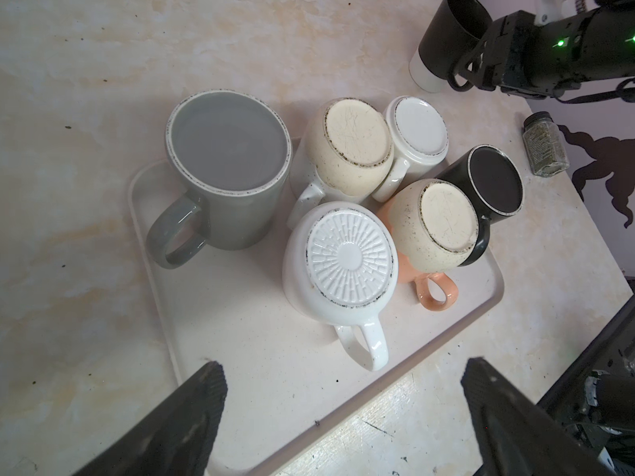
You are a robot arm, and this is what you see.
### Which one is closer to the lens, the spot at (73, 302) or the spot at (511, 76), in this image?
spot at (73, 302)

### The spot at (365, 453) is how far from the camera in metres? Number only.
0.255

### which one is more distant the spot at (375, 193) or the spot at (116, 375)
spot at (375, 193)

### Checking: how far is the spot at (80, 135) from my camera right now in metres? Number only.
0.262

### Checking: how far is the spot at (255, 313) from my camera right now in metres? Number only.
0.260

